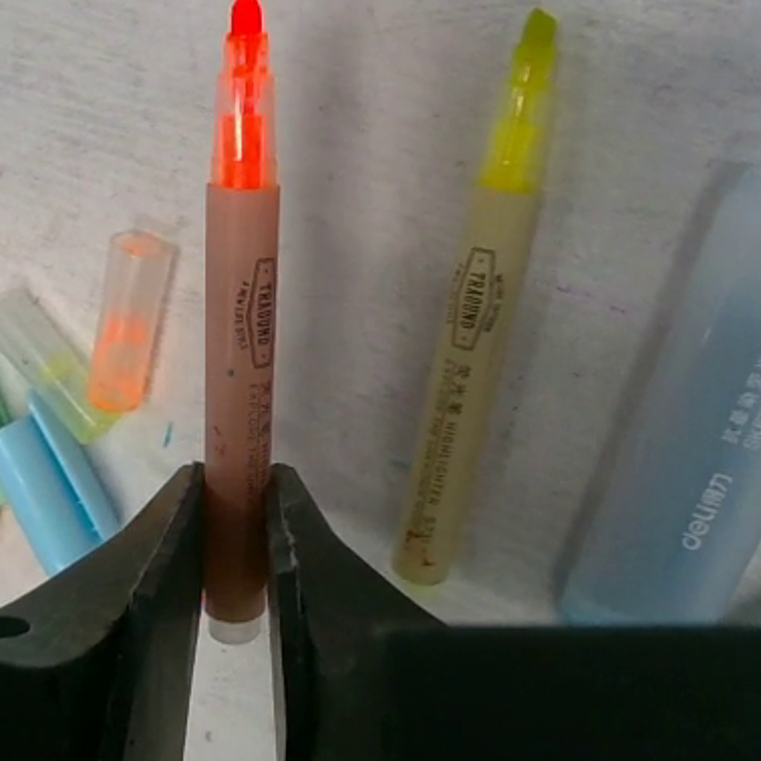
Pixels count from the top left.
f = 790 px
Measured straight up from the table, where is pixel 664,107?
0.000 meters

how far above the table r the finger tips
0.022 meters

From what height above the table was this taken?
0.136 meters

